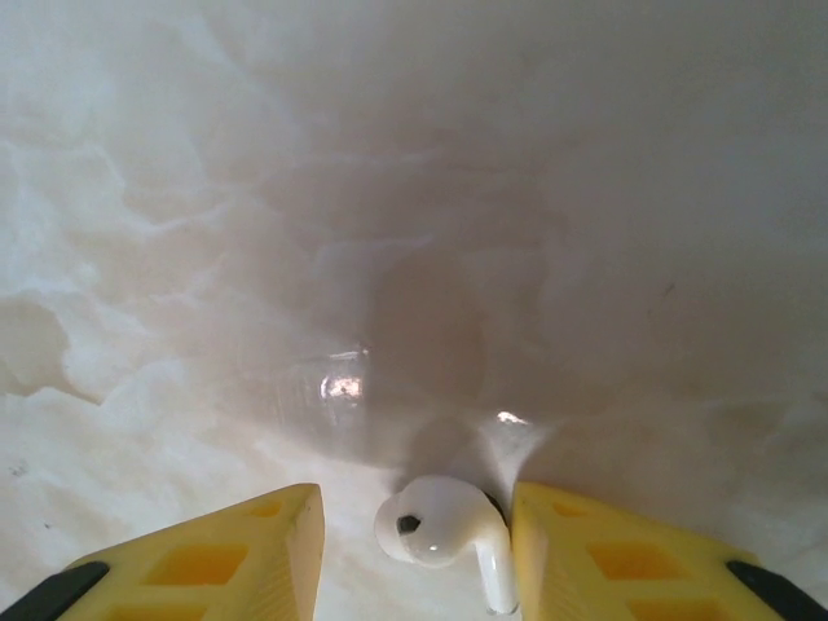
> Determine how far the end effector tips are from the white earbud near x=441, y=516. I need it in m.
0.008 m
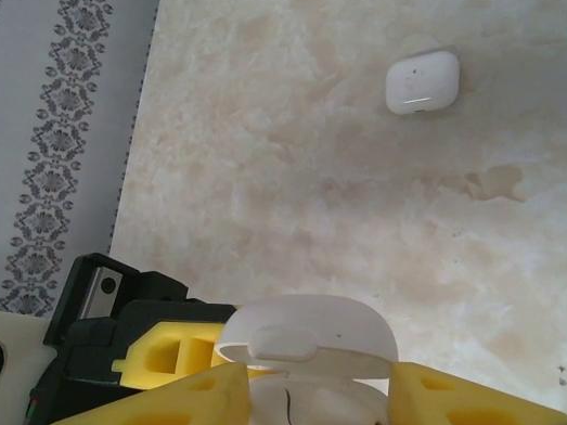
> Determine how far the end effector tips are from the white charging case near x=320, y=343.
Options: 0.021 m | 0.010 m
0.010 m
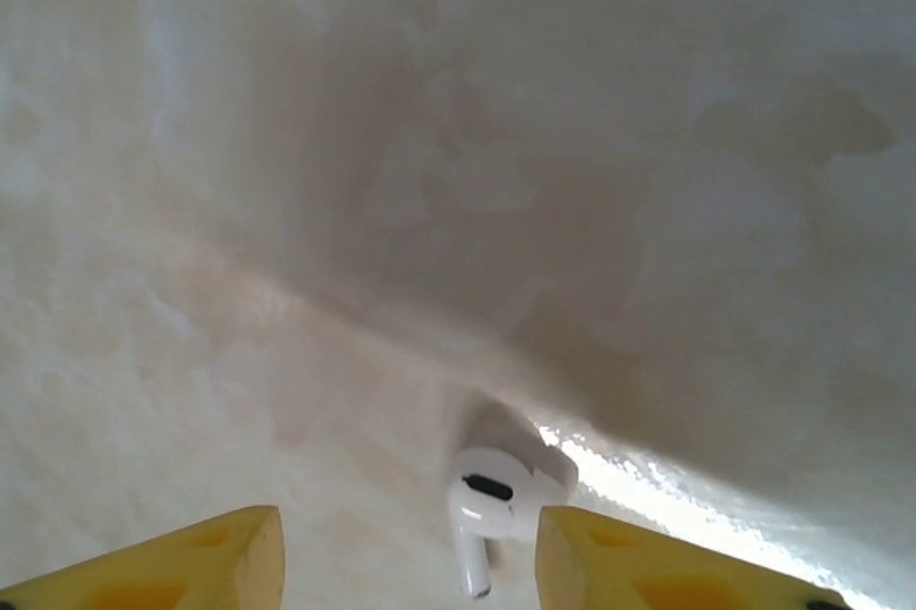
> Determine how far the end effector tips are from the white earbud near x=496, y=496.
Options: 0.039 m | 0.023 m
0.023 m
